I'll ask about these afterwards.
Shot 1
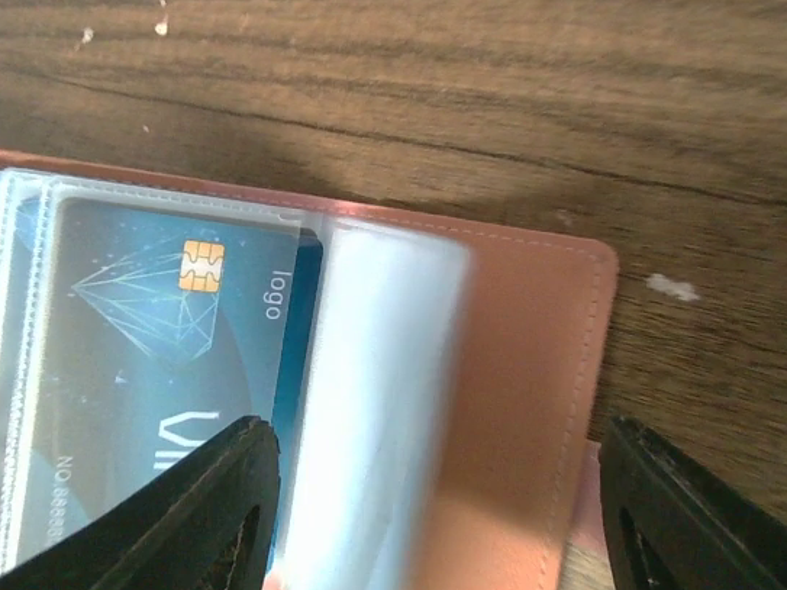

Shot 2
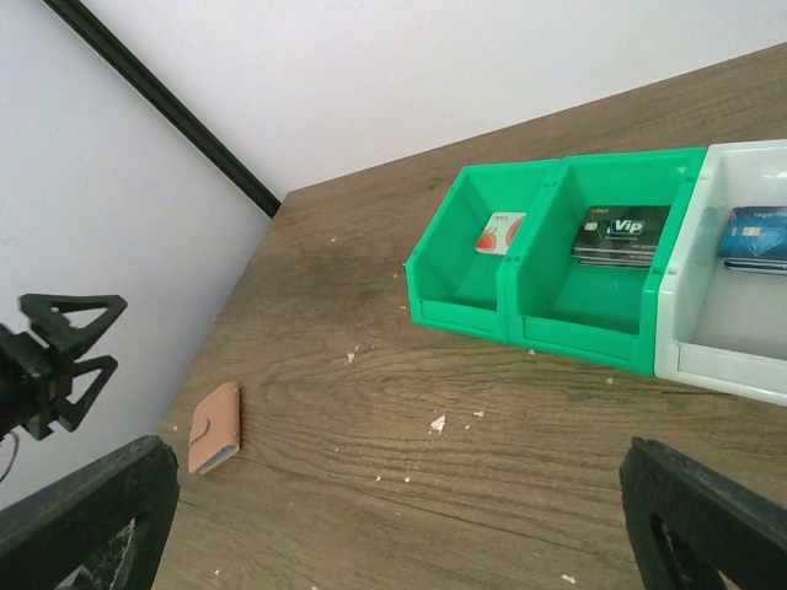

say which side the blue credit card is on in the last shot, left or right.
right
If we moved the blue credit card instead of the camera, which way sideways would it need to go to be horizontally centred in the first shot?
right
